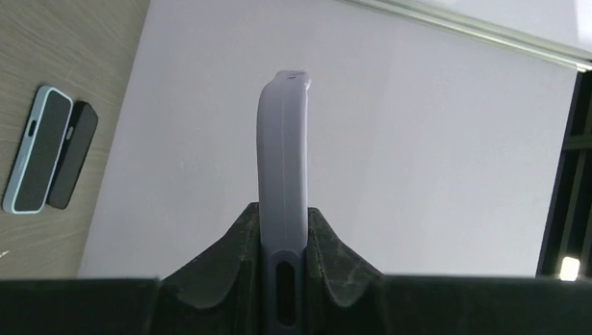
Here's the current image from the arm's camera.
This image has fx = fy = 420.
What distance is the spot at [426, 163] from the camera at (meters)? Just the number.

0.886

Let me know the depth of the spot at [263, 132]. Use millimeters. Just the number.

100

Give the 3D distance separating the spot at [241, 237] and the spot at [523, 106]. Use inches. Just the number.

38.4

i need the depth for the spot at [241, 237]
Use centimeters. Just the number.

10.5

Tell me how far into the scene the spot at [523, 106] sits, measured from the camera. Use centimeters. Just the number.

91.9

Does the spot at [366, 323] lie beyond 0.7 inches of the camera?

Yes.

